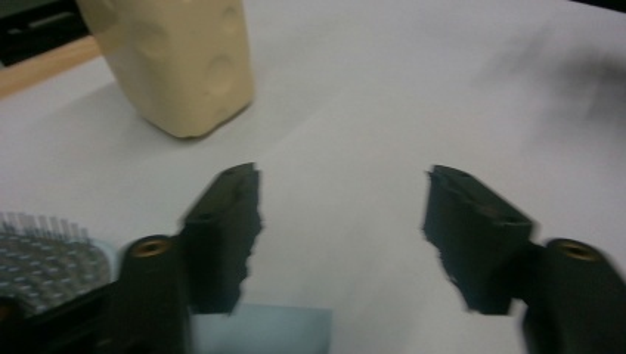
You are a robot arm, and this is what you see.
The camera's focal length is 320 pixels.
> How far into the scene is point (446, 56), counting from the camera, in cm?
32.8
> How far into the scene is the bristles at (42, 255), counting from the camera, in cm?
16.2
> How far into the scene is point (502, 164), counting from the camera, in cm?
23.4
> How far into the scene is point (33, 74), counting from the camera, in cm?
34.2
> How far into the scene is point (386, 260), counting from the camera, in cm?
18.6
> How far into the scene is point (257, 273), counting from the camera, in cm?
18.1
